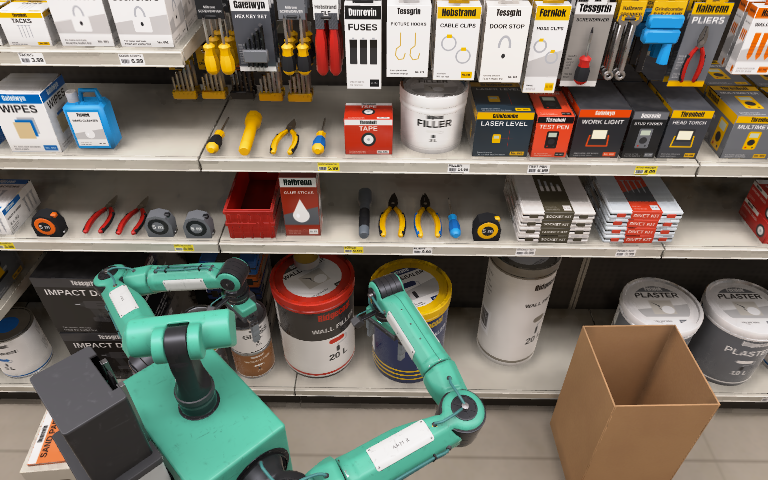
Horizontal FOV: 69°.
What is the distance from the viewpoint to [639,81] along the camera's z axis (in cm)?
148.4

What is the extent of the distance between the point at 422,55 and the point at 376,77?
116mm

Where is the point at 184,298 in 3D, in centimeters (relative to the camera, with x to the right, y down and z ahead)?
(-77.4, 22.7, 218.7)

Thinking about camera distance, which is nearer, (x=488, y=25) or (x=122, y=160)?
(x=488, y=25)

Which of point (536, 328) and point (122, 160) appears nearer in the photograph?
point (122, 160)

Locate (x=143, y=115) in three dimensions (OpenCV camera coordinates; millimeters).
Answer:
(-683, -353, 1599)

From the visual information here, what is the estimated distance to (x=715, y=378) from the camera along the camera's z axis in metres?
2.071

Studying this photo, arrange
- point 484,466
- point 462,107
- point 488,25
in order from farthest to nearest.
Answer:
point 484,466
point 462,107
point 488,25

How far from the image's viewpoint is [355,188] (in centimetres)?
180.8

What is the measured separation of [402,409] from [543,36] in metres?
1.484

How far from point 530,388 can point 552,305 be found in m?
0.445

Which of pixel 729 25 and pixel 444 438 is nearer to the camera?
pixel 444 438

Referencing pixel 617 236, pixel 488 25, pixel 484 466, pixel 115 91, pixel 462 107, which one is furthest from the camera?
pixel 484 466

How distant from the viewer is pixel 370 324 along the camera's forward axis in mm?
1573

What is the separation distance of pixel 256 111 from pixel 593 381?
1.269m

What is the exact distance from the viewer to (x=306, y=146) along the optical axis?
4.820 feet

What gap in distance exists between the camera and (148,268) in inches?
62.39

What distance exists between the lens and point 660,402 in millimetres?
1895

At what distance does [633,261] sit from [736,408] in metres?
0.697

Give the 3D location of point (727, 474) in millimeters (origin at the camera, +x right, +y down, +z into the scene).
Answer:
(1215, 829, 1993)

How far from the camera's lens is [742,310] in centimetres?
197.4

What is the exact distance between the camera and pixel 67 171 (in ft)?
6.159

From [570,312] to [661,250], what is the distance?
32.22 inches
